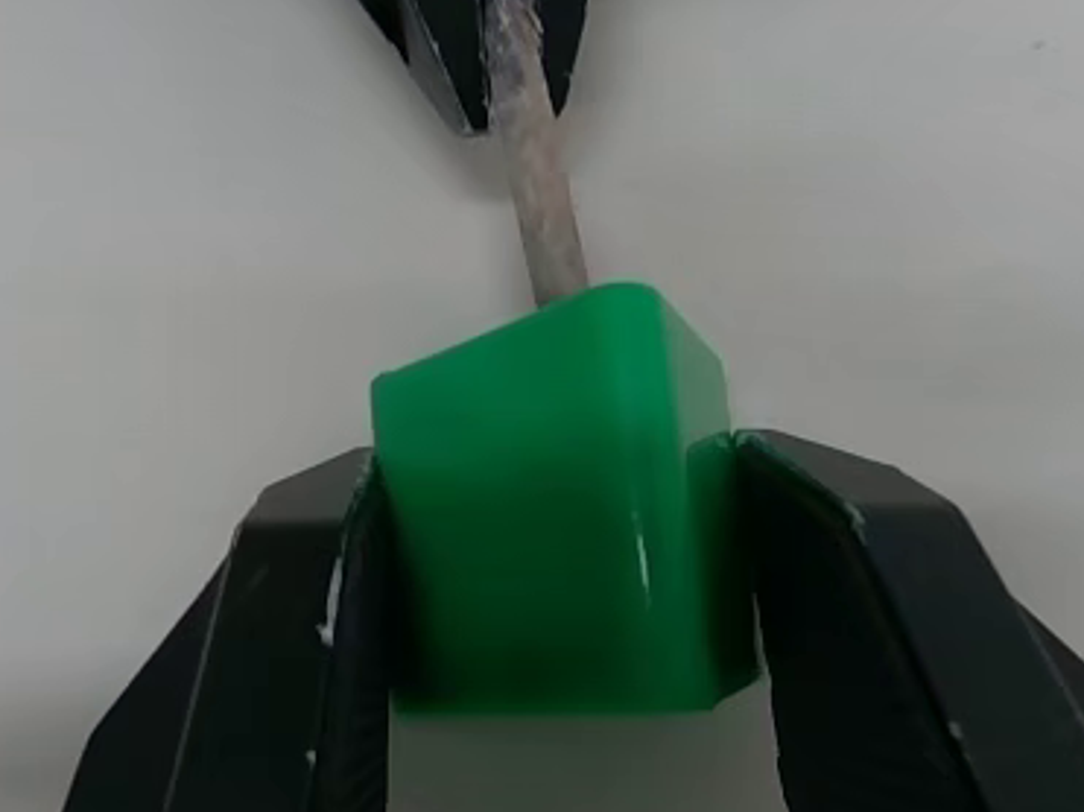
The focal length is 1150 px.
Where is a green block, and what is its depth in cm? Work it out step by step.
Pixel: (556, 495)
Edges: (542, 308), (580, 715)
Apparent size = sqrt((580 - 542)^2 + (715 - 308)^2) = 409 px
Real size ≈ 2.9 cm
Depth = focal length * real size / apparent size = 1150 * 2.9 / 409 = 8.2 cm
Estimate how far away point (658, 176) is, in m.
0.100
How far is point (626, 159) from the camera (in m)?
0.101
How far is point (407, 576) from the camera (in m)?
0.086
